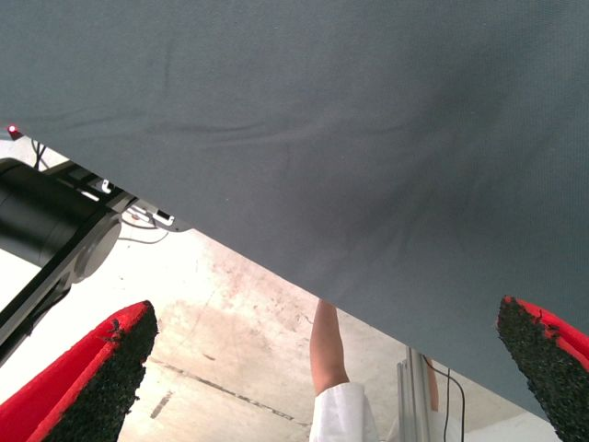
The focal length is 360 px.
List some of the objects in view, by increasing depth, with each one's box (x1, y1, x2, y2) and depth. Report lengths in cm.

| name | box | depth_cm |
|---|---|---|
| black cylindrical device | [0, 158, 121, 278] | 46.7 |
| metal pole | [398, 346, 433, 442] | 93.7 |

